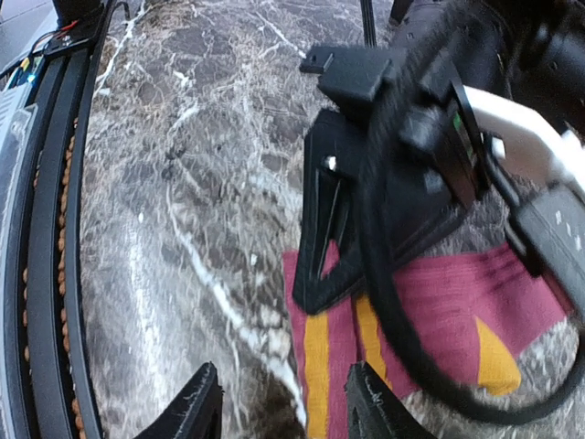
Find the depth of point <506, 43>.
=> 9.9 cm
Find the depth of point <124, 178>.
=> 18.2 cm
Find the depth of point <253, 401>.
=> 12.6 cm
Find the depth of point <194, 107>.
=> 21.8 cm
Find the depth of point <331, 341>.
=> 13.4 cm
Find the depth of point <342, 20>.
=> 31.5 cm
